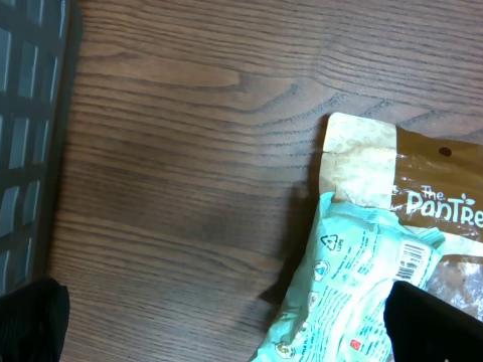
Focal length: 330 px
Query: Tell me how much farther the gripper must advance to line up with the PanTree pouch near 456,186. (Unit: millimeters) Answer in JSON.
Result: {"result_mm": 104}
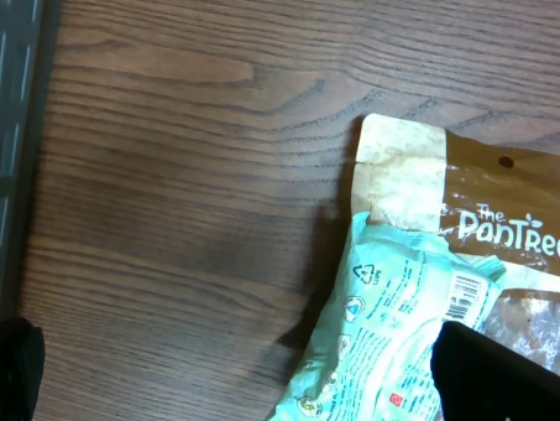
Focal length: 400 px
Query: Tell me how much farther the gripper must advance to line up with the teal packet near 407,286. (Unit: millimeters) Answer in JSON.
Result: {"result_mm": 74}
